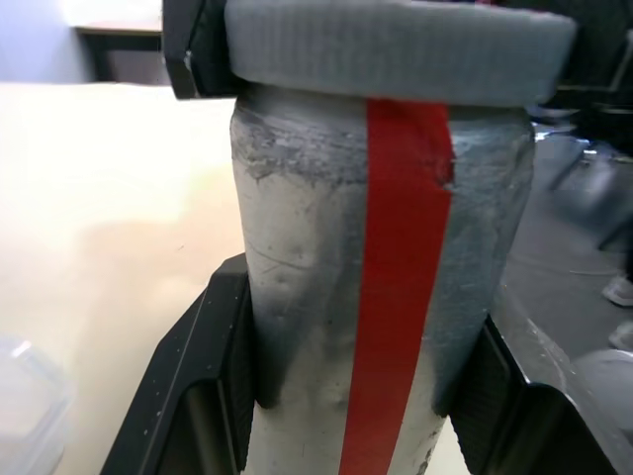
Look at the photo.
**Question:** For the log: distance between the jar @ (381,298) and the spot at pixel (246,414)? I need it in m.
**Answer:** 0.035

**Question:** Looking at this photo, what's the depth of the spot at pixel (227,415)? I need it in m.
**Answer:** 0.062

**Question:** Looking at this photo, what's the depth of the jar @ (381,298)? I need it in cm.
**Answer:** 5.6

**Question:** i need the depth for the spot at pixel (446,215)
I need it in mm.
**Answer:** 53

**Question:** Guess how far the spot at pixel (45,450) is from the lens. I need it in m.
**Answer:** 0.133

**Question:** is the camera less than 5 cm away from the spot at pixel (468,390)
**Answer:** no

